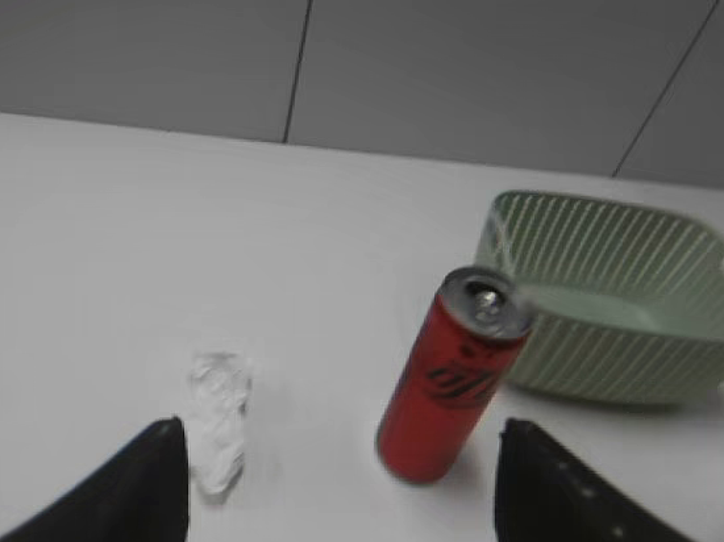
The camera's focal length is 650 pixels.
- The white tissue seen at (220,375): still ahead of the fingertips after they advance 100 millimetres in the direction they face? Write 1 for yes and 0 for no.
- 1
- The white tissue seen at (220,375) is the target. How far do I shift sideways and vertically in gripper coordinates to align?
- 76 millimetres to the left, 134 millimetres down
